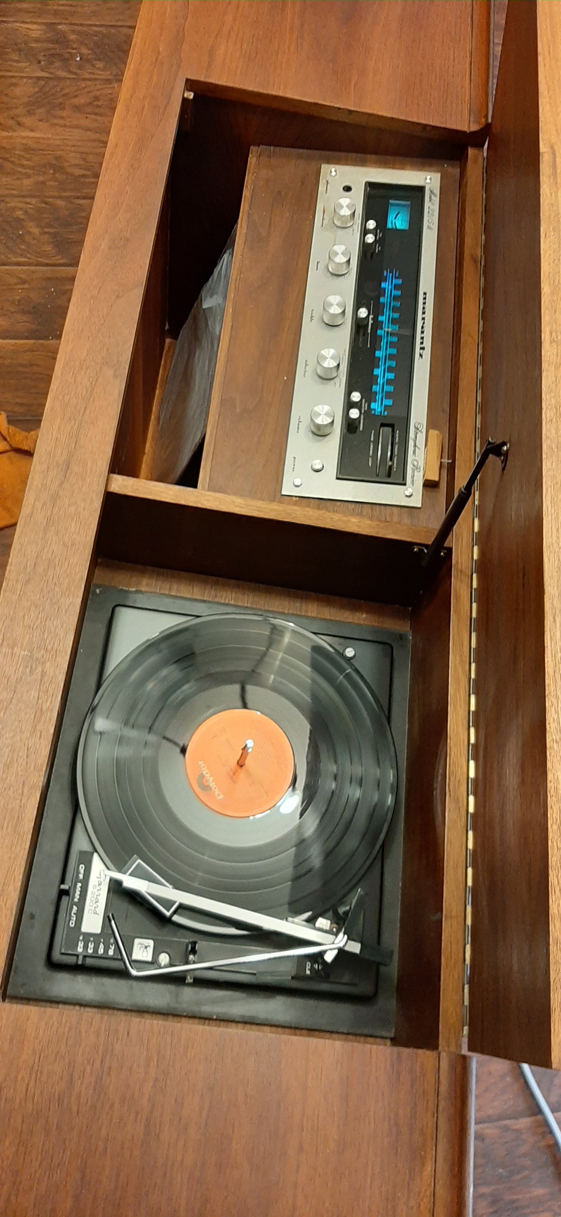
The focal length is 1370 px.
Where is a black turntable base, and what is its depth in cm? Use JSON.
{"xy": [224, 818], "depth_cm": 128.0}
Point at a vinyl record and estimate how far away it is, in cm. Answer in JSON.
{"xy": [240, 763], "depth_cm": 129.7}
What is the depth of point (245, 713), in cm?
132.4
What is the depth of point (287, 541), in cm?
134.9
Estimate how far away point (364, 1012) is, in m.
1.232
